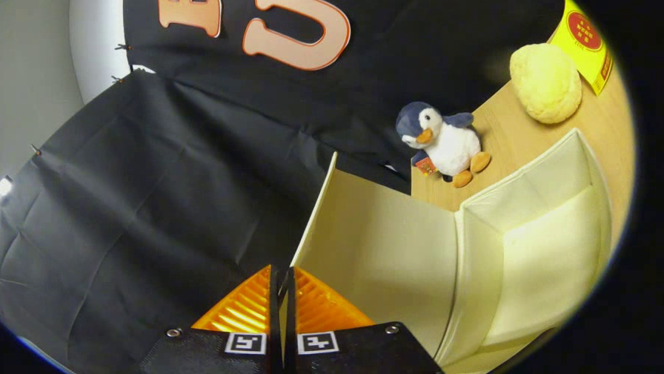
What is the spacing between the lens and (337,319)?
0.307ft

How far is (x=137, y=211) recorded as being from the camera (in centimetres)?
55.0

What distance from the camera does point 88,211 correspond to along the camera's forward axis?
458 mm

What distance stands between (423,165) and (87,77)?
84.98 inches

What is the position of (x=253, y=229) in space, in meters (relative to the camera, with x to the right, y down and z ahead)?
(-0.232, 0.152, 0.702)

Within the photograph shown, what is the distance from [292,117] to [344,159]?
0.267 meters

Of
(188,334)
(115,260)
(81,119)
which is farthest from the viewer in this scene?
(81,119)

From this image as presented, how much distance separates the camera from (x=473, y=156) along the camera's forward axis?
1.486ft

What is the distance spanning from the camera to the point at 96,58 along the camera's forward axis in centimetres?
73.9

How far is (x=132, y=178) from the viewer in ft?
1.902

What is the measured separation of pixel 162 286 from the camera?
497 millimetres

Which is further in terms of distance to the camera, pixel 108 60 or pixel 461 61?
pixel 108 60

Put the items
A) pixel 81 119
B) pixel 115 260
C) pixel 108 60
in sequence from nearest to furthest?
pixel 115 260 → pixel 81 119 → pixel 108 60

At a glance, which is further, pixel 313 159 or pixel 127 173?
pixel 313 159

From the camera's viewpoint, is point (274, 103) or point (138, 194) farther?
point (274, 103)

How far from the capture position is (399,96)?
689mm

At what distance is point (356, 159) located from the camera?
3.081 ft

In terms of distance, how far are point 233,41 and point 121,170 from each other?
62.1cm

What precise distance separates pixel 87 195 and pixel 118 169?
156 millimetres

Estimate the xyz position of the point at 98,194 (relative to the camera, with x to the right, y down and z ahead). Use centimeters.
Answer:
(-71.5, 4.9, 49.7)

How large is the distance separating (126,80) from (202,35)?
0.496 metres

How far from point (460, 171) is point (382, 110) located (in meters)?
0.389

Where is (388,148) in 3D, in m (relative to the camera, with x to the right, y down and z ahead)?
(0.220, -0.161, 0.901)
